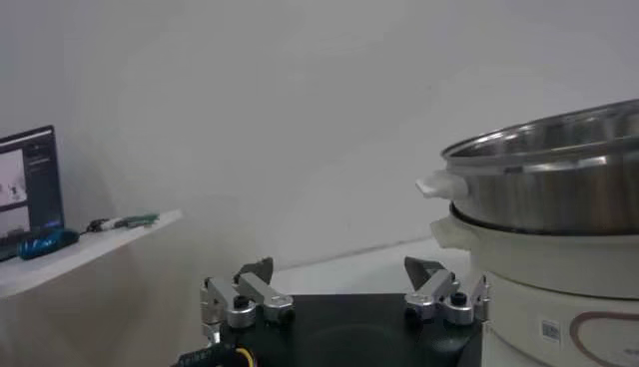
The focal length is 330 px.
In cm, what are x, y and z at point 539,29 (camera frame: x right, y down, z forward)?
(43.4, -31.5, 64.9)

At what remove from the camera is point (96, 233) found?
615mm

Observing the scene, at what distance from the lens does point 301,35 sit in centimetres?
70.6

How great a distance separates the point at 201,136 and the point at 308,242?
0.356m

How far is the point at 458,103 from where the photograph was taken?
692mm

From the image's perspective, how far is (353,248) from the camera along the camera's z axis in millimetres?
773

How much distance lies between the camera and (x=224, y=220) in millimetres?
798

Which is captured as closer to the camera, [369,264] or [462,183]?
[462,183]

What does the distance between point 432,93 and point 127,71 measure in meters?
0.701

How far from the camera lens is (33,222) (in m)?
0.719

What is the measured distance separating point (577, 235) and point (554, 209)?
26 millimetres

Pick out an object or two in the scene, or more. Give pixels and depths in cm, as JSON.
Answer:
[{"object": "steamer", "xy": [559, 198], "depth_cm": 26.5}]

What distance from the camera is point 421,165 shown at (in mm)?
724

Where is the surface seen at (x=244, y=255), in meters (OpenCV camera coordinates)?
(-0.193, 0.170, 0.807)

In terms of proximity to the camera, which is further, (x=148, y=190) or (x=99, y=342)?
(x=99, y=342)

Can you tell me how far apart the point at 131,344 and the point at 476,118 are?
1.045 m

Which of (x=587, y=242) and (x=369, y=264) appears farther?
(x=369, y=264)

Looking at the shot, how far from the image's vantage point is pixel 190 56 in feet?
2.436
